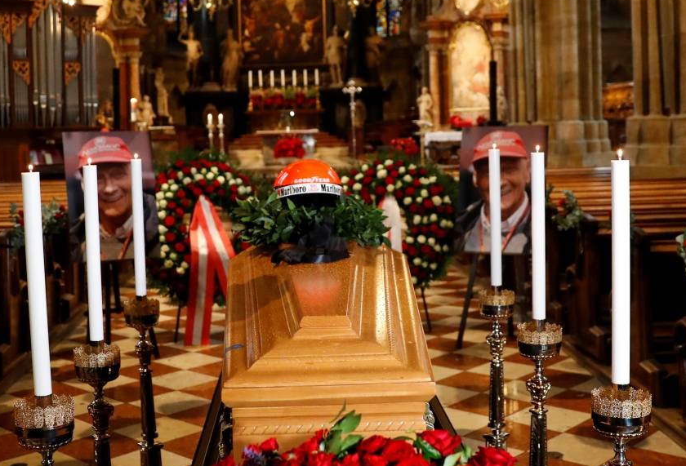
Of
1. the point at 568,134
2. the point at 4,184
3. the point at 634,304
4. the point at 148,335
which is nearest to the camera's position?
the point at 148,335

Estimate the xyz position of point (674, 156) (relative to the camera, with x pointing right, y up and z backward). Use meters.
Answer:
(3.32, 0.78, -8.59)

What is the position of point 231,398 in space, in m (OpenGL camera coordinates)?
(-0.21, -0.30, -1.60)

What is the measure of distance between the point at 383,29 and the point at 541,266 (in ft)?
78.7

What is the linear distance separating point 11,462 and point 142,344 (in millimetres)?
2091

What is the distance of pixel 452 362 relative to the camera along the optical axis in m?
5.51

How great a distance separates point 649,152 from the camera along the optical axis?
348 inches

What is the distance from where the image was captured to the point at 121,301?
710cm

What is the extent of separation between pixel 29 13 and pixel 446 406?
32.8 ft

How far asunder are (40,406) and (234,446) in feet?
1.17

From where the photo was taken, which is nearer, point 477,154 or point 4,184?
point 477,154

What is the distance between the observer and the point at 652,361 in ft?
15.2

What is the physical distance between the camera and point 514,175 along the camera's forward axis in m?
4.96

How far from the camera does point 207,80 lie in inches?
989

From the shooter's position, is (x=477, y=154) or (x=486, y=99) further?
(x=486, y=99)

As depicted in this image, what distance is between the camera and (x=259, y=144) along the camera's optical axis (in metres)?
22.6

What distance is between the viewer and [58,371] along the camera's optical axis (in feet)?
17.6

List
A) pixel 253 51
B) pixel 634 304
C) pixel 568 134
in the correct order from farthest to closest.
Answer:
pixel 253 51, pixel 568 134, pixel 634 304

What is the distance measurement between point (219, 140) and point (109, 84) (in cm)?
303

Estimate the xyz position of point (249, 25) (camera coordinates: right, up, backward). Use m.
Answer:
(-2.86, 6.34, -25.43)

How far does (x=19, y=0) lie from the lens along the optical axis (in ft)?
39.3

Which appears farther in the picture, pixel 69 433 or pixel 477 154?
pixel 477 154

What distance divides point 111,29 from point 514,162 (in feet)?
55.0
